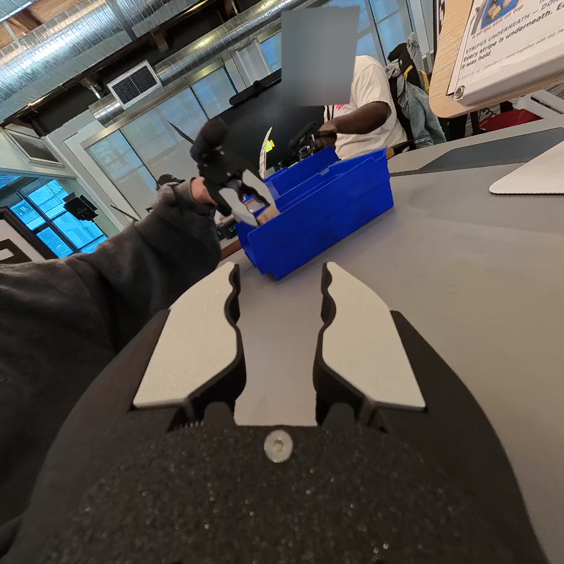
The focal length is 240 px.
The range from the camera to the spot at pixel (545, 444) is 0.113 m.
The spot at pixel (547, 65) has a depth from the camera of 0.189 m.
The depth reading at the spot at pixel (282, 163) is 3.789 m.
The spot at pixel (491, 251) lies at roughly 0.233 m from the camera.
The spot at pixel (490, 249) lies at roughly 0.236 m from the camera.
